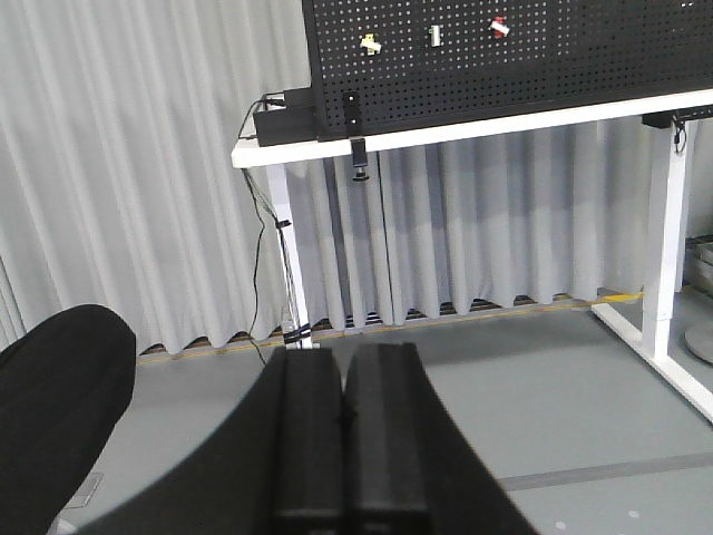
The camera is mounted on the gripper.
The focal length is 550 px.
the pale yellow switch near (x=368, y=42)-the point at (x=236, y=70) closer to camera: pale yellow switch near (x=368, y=42)
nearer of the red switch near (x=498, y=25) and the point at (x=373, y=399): point at (x=373, y=399)
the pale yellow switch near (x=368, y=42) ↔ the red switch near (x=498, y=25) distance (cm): 25.3
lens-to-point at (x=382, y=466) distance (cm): 7.8
